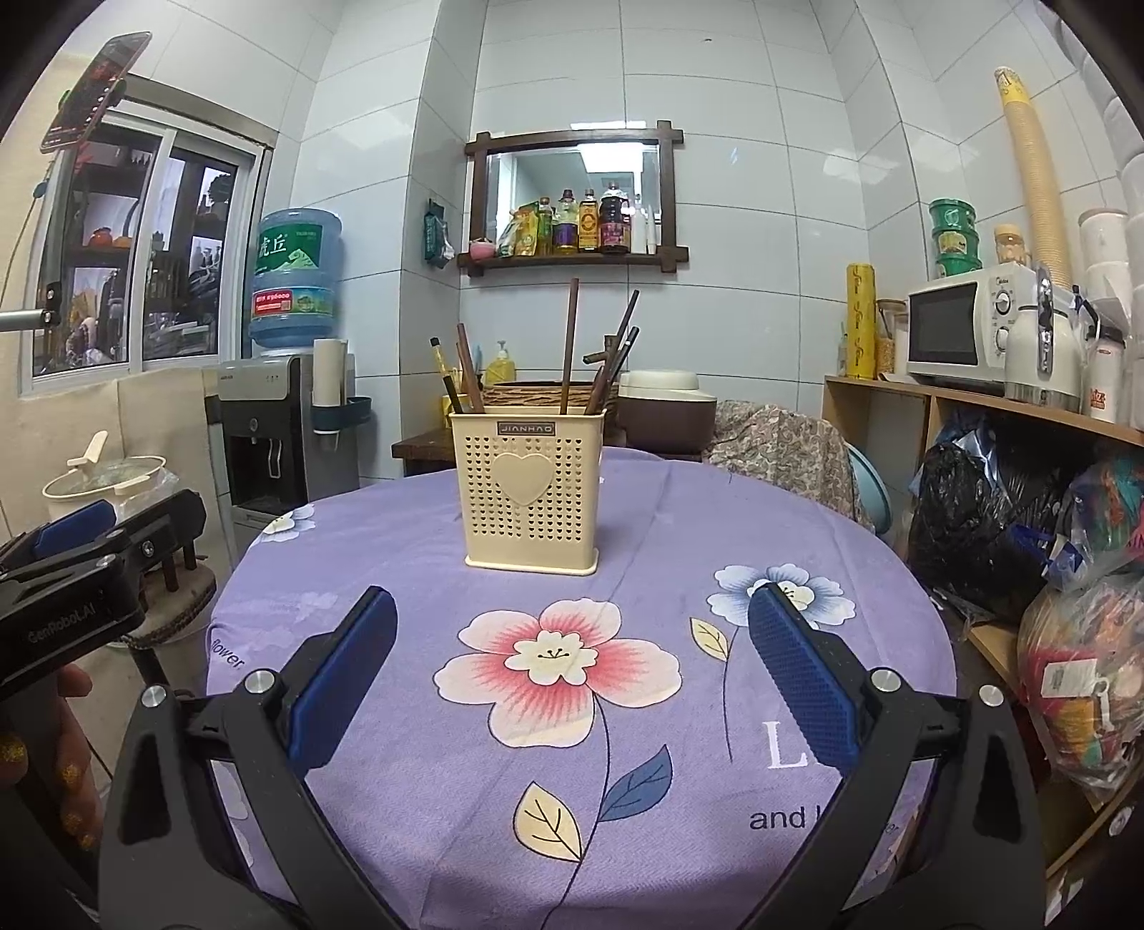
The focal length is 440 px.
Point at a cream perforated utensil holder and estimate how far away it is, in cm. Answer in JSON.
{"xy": [526, 463], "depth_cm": 39.8}
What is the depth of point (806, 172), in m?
1.154
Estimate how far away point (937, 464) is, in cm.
63.2
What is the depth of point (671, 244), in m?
1.284
